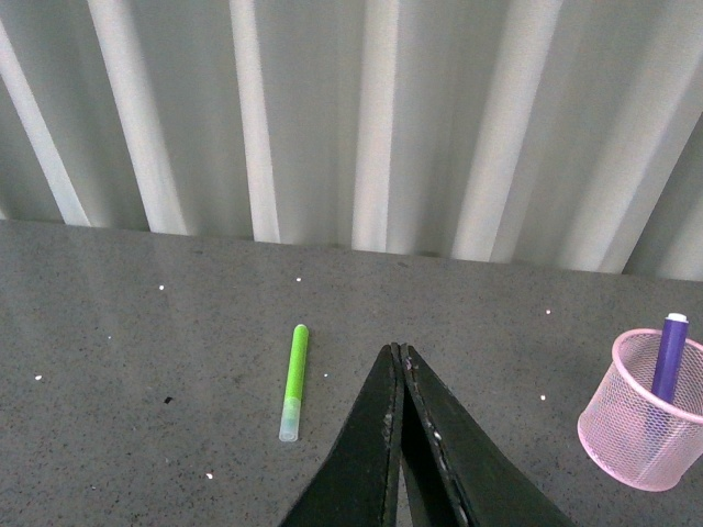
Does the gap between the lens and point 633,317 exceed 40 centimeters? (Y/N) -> Y
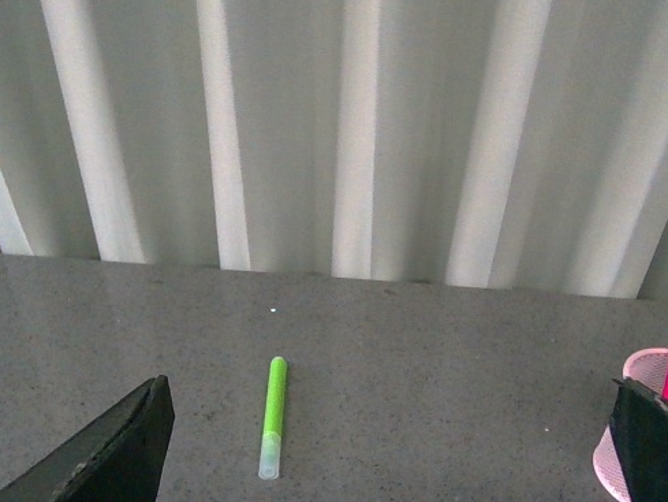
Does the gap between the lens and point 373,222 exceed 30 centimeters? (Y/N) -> Y
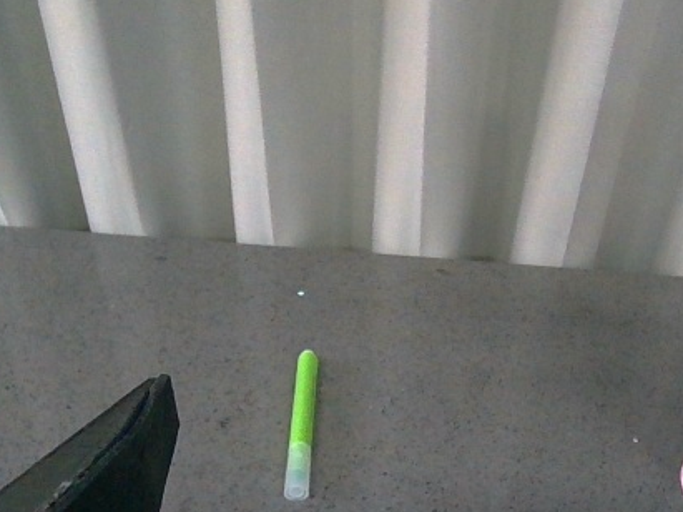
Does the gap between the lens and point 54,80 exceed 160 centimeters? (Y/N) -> N
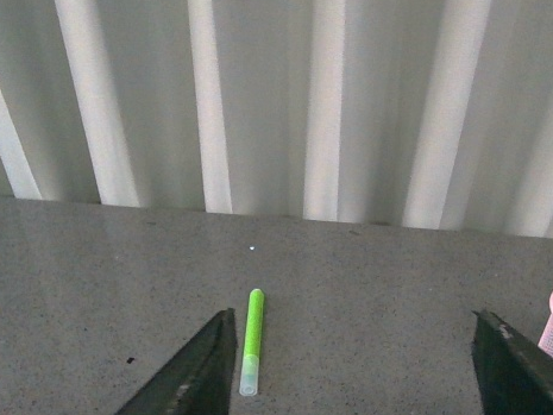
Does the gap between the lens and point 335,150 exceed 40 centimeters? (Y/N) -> Y
